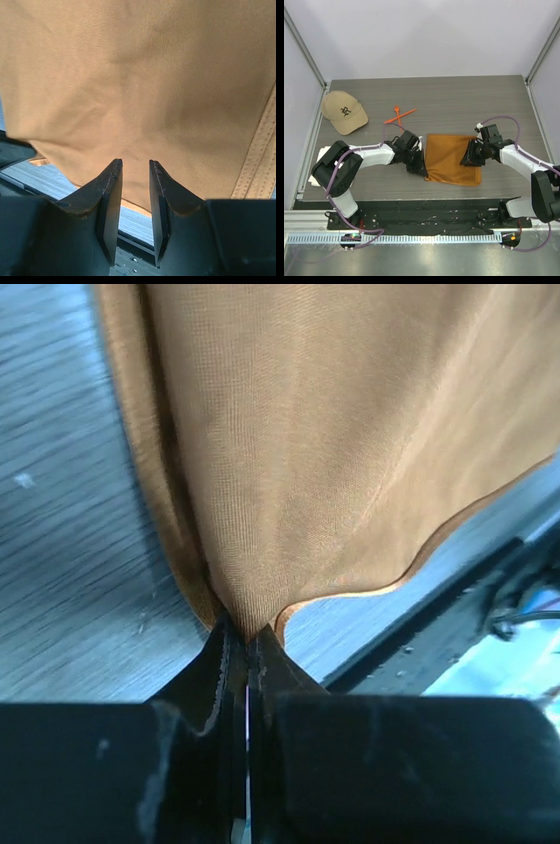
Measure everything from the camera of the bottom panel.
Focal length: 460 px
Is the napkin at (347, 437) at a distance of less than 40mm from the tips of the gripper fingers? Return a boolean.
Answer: false
